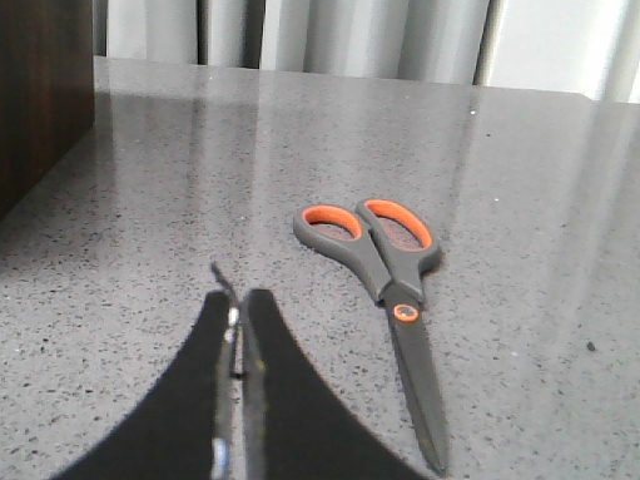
Distance from the end of the fingers to the scissors at (391,262), please. Round it. Tell me briefly. -> That's about 0.21 metres.
